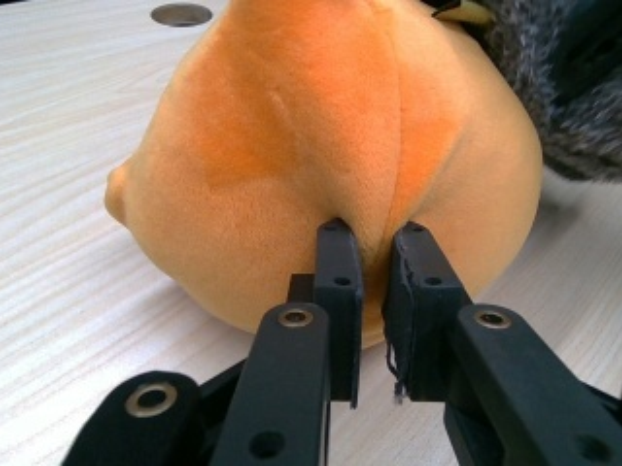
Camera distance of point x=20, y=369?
0.153 metres
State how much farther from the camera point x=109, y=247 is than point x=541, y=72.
0.056 metres
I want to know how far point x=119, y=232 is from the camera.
0.198 metres
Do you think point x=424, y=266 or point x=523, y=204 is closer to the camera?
point x=424, y=266
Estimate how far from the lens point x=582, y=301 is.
0.187 metres
